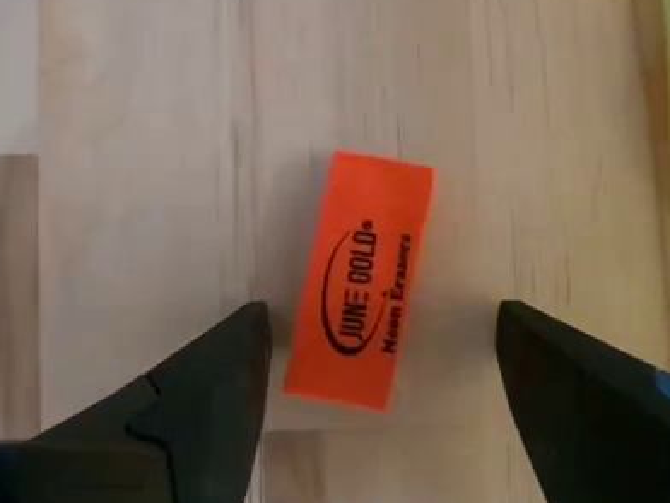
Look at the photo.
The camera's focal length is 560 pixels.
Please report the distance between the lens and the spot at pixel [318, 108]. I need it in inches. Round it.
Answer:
4 in
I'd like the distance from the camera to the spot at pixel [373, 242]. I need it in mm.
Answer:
95 mm
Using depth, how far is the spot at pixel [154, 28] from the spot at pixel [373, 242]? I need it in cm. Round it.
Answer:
6 cm
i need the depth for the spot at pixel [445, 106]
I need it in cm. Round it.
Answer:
10 cm
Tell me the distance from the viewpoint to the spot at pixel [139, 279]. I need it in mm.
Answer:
101 mm
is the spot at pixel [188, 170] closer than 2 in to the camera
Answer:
Nope
